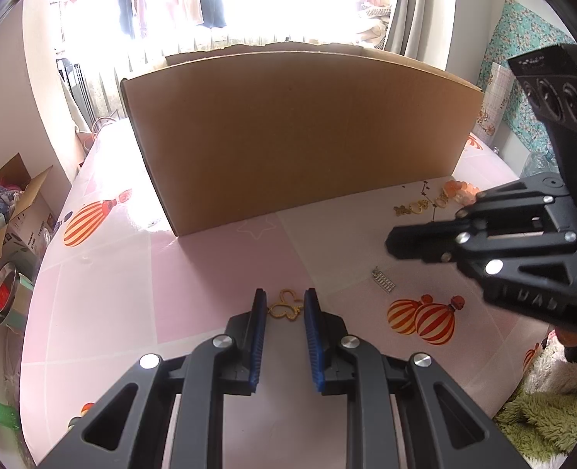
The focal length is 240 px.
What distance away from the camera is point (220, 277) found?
5.49 inches

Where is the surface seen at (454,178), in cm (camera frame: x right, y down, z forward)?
(19.9, -6.8, 22.9)

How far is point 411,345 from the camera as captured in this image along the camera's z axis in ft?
0.362

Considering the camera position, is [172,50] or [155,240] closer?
[155,240]

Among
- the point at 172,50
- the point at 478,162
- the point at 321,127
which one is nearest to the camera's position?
the point at 321,127

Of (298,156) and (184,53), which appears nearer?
(298,156)

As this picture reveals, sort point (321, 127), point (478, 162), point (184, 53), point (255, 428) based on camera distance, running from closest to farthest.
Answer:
point (255, 428), point (321, 127), point (184, 53), point (478, 162)

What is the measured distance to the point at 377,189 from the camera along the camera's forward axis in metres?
0.201

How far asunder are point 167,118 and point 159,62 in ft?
0.538

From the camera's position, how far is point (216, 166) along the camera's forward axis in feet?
0.425

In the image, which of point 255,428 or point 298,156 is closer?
point 255,428

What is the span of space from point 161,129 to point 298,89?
74 millimetres

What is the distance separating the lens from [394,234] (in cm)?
13.1

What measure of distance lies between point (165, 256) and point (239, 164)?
0.081m

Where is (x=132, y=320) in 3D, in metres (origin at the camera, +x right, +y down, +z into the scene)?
(-0.095, 0.052, 0.116)

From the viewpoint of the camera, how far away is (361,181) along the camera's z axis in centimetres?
18.4

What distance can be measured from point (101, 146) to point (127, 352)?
361 millimetres

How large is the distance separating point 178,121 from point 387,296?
152 mm

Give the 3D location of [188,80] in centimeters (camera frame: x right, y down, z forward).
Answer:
(-4.6, -7.3, 8.7)

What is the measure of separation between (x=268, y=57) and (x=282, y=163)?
2.69 inches

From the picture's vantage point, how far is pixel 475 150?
303 mm

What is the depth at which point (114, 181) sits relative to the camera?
0.213 metres

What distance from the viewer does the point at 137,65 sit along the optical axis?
1.326m
